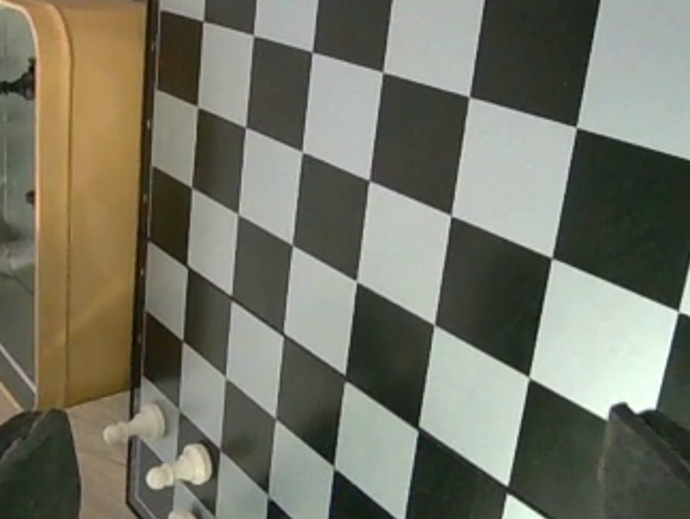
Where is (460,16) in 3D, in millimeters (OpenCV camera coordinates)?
(29, -61, 204)

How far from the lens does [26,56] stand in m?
0.453

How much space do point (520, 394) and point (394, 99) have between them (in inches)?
3.30

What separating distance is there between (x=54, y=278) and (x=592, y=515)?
0.231 m

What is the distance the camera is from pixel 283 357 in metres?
0.287

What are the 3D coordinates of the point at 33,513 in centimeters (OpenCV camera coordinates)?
(-3.2, 2.6, 8.8)

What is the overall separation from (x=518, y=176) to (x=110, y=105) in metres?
0.194

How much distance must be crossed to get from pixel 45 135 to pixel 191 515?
0.166m

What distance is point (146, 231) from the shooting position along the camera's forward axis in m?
0.349

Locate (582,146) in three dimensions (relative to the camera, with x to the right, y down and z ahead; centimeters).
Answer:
(5.3, -2.6, 18.6)

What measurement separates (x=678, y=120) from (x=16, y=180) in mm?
415

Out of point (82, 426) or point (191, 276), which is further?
point (82, 426)

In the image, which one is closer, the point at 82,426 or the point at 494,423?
the point at 494,423

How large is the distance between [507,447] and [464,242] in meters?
0.053

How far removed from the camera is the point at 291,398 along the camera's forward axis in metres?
0.288

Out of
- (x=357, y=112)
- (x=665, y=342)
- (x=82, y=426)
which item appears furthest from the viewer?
(x=82, y=426)

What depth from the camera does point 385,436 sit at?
25.4cm

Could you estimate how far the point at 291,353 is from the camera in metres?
0.284

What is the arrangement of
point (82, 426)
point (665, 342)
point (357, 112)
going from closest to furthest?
point (665, 342)
point (357, 112)
point (82, 426)

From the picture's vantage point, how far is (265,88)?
10.63 inches

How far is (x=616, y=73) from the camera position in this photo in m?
0.176

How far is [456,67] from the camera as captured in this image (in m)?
0.209

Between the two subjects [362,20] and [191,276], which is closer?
[362,20]
